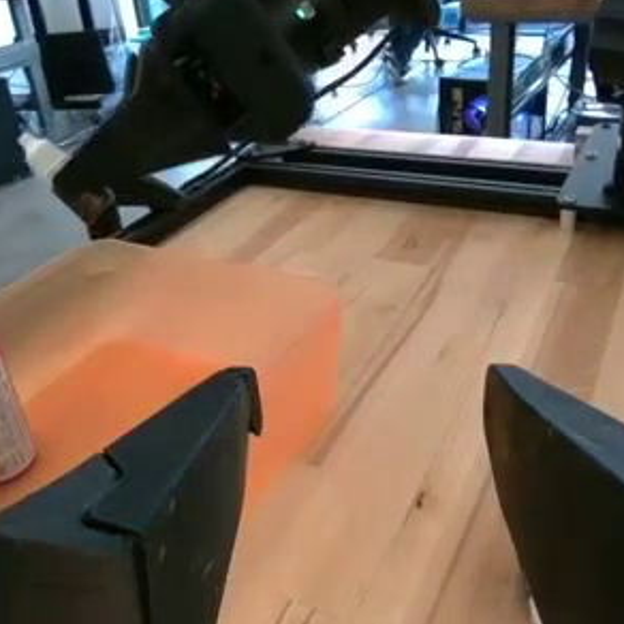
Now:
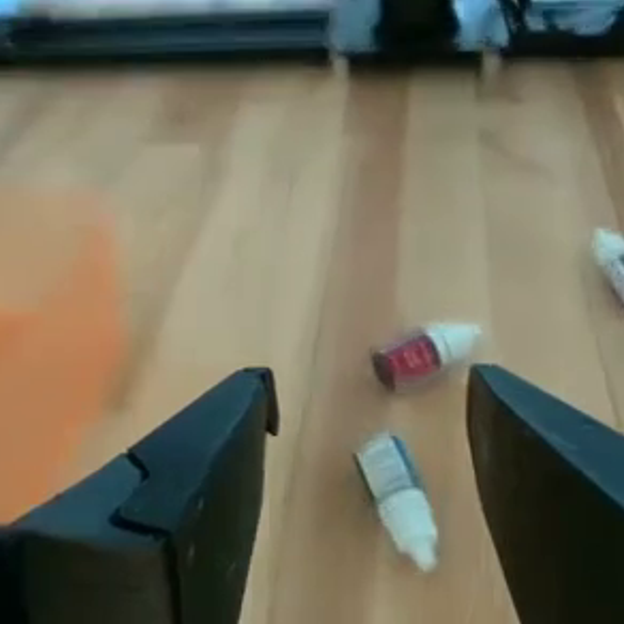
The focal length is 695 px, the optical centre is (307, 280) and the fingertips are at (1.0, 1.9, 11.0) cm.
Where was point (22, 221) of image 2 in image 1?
[271, 295]
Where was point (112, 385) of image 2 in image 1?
[311, 446]
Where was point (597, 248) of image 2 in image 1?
out of view
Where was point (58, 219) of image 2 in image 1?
[296, 304]
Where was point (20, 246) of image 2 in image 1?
[263, 316]
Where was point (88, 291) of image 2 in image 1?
[308, 363]
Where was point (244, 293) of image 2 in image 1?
[440, 396]
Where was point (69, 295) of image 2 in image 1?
[291, 366]
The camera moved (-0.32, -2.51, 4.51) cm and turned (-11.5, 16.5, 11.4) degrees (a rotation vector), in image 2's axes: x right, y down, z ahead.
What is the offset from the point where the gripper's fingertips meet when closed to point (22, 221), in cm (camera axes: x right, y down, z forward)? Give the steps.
Same point in image 1: (271, 295)
Lens distortion: small
Corrected for the turn = (271, 295) rotated by (11.5, -16.5, -11.4) degrees = (49, 179)
Shift in y = 179 - 221 = -42 px
Pixels from centre = 179 - 280 = -101 px
Depth = (focal length × move down - pixels from centre × move ahead) / shift = (695 × (-2.51) - (-101) × 4.51) / (-42) = (-1744.45 - (-455.51)) / (-42) = -1288.94 / (-42) = 30.7 cm
Right of the camera = (x - centre x) × depth / focal length = (22 - 307) × 30.7 / 695 = -12.6 cm
Down from the camera = (y - centre y) × depth / focal length = (221 - 280) × 30.7 / 695 = -2.6 cm
From the fingertips = (right, down, depth) - fingertips = (-12.6, -2.6, 30.7) - (1.0, 1.9, 11.0) = (-13.6, -4.5, 19.7) cm
Between the fingers? no
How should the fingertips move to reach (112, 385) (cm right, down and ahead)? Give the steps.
Same point in image 1: (311, 446)
Lens distortion: small
Corrected for the turn = (311, 446) rotated by (11.5, -16.5, -11.4) degrees = (129, 323)
Shift in y = 323 - 385 = -62 px
Pixels from centre = 323 - 280 = 43 px
Depth = (focal length × move down - pixels from centre × move ahead) / shift = (695 × (-2.51) - 43 × 4.51) / (-62) = (-1744.45 - 193.93) / (-62) = -1938.38 / (-62) = 31.3 cm
Right of the camera = (x - centre x) × depth / focal length = (112 - 307) × 31.3 / 695 = -8.8 cm
Down from the camera = (y - centre y) × depth / focal length = (385 - 280) × 31.3 / 695 = 4.7 cm
From the fingertips = (right, down, depth) - fingertips = (-8.8, 4.7, 31.3) - (1.0, 1.9, 11.0) = (-9.8, 2.8, 20.3) cm
Between the fingers? no
